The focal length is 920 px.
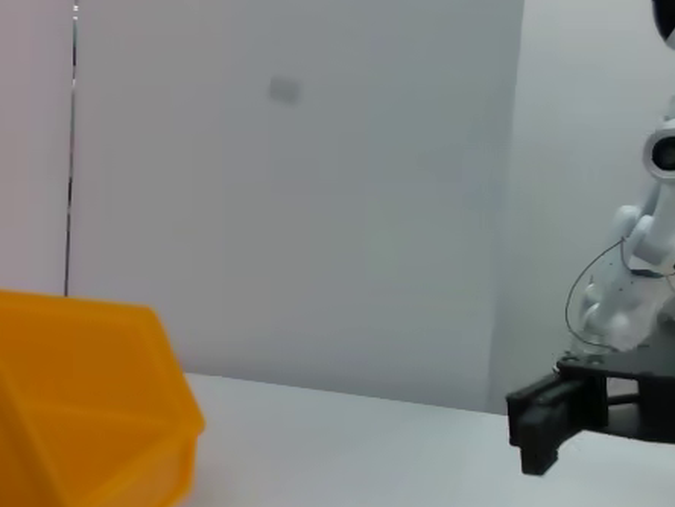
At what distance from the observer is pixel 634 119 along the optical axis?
2.454 metres

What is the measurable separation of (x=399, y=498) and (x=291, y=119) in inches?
14.83

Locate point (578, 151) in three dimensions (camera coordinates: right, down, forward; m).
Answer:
(0.649, -0.275, 2.493)

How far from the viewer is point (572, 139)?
8.171 ft

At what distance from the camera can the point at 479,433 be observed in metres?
0.715

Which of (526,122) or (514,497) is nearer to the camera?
(514,497)

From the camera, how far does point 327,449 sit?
0.655m

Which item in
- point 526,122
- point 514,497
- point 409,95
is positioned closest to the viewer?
point 514,497

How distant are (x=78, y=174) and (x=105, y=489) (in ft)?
1.674

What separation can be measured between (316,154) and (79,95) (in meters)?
0.226

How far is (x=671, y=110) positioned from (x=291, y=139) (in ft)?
4.260

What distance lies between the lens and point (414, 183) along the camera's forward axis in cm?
81.2

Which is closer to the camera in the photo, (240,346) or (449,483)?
(449,483)

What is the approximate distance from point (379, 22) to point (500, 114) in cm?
13.2

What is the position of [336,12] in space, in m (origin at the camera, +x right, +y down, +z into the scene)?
(-0.001, -0.209, 0.808)

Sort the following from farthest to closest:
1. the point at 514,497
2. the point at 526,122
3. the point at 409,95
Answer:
the point at 526,122
the point at 409,95
the point at 514,497

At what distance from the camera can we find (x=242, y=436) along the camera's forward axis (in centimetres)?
67.4

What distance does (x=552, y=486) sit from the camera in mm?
614

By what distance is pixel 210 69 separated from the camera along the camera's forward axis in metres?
0.834

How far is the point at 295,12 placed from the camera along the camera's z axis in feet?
2.674

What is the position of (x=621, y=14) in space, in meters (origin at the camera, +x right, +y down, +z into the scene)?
(0.736, -0.620, 2.412)

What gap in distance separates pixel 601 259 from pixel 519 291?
64.6 centimetres
